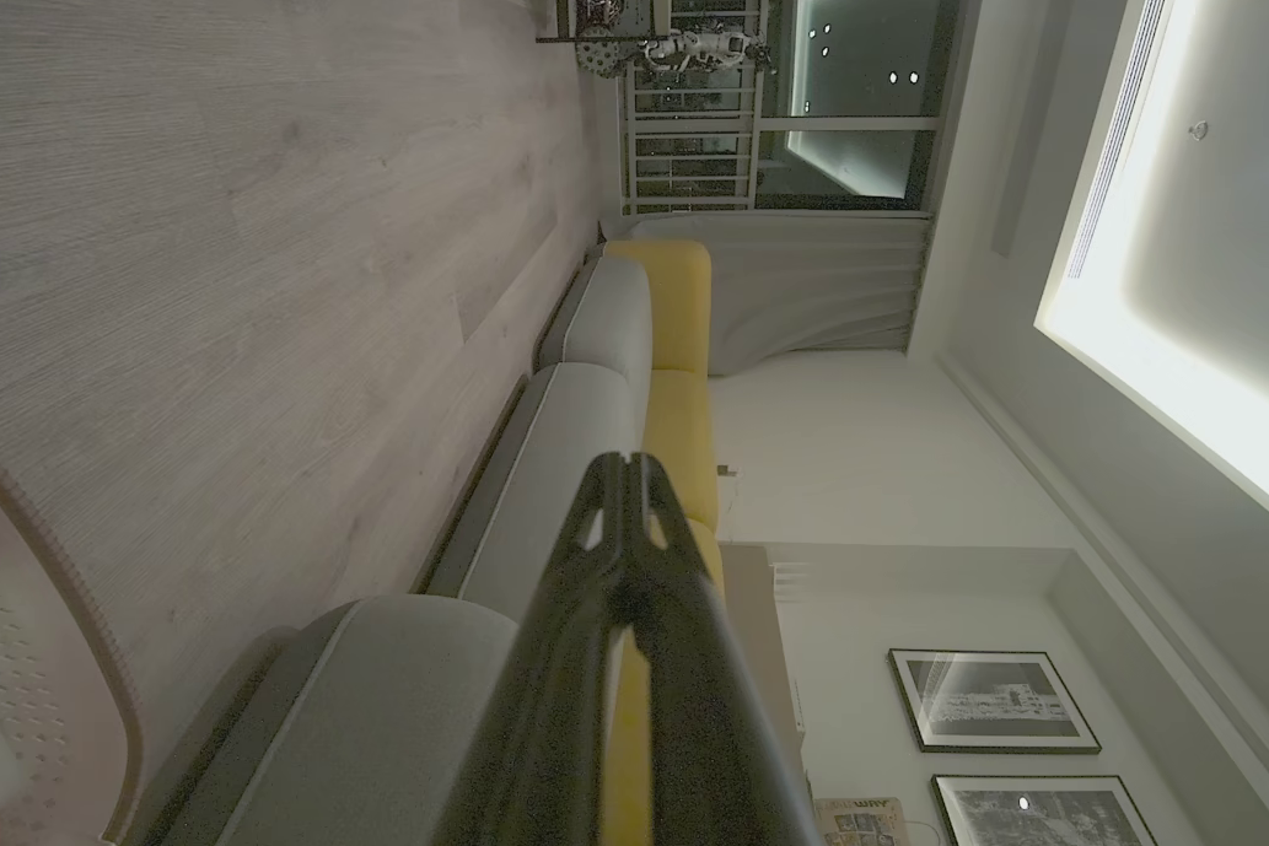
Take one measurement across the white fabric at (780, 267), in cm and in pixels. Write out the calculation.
True size ≈ 92.1 cm
Endpoints: (778, 211), (783, 351)
Size in the image = √((783 - 778)² + (351 - 211)²) = 140 px
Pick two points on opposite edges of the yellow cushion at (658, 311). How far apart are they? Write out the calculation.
True size ≈ 66.8 cm
Endpoints: (658, 241), (658, 367)
Size in the image = 367 - 241 = 126 px
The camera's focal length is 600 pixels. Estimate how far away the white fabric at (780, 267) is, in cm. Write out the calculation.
Distance from the camera = focal length × true size / size in the image = 600 × 92.1 / 140 = 394.7 cm
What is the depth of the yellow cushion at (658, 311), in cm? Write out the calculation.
Distance from the camera = focal length × true size / size in the image = 600 × 66.8 / 126 = 318.1 cm
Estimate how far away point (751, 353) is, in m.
4.091
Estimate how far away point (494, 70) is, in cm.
162.2
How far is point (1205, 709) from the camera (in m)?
1.873
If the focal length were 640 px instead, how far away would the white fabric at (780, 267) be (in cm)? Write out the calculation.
Distance from the camera = focal length × true size / size in the image = 640 × 92.1 / 140 = 421.0 cm
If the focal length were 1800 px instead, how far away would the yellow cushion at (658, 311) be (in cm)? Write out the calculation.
Distance from the camera = focal length × true size / size in the image = 1800 × 66.8 / 126 = 954.3 cm
